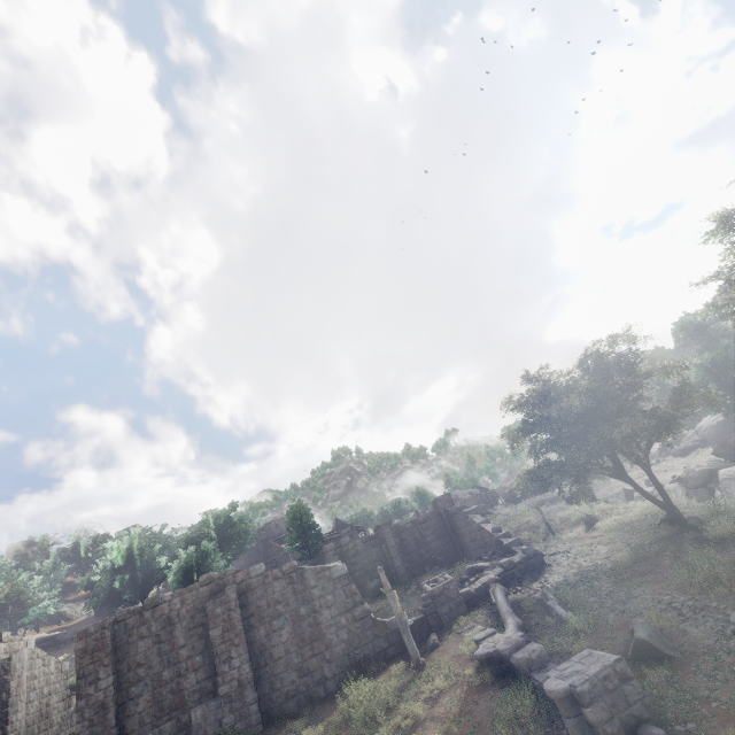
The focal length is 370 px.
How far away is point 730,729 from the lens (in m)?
6.99

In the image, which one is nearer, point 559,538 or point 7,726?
point 7,726

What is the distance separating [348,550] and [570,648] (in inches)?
685

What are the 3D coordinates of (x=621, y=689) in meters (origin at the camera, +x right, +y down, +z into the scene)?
(5.22, 6.61, 7.54)

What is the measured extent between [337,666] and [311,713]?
5.70ft

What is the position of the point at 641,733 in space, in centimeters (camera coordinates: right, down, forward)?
(527, 704, 707)

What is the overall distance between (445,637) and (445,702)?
13.0 ft

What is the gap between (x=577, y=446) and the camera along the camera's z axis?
675 inches

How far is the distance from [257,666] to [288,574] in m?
3.44

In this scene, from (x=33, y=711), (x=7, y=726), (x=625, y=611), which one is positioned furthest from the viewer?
(x=33, y=711)

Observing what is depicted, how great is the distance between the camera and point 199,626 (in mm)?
15758

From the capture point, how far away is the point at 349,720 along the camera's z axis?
12.5 metres

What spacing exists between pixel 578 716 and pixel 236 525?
57.0m

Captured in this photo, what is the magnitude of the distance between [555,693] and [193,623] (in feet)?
47.8

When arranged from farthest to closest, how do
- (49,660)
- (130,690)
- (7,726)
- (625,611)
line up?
(49,660) → (7,726) → (130,690) → (625,611)

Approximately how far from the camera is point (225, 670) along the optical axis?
1480 centimetres

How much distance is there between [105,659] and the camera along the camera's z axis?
48.3 ft

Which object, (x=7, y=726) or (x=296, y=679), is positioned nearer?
(x=296, y=679)

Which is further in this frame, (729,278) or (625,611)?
(729,278)

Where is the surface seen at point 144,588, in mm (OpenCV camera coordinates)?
(-29080, 28781, 47844)

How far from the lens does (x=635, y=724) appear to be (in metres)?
7.28

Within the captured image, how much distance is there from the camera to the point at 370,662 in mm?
15586

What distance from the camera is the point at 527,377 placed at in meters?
21.4
